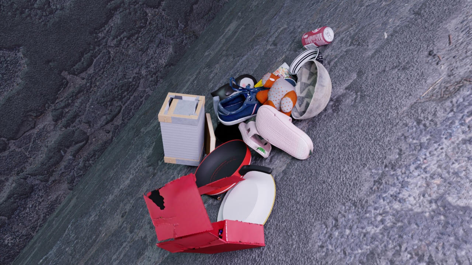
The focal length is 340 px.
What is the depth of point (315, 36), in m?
1.22
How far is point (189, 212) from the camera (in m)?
0.74
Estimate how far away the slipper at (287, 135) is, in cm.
95.1
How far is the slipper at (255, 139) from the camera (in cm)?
108.6
